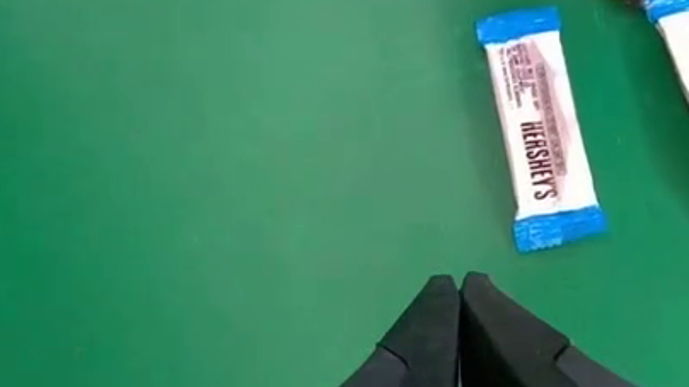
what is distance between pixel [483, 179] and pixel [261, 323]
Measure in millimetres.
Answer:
108
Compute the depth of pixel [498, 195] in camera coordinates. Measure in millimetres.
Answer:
214
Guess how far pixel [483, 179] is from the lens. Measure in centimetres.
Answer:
21.6
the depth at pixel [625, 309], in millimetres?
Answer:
195
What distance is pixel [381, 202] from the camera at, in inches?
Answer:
8.9
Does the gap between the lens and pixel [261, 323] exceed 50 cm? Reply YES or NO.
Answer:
NO
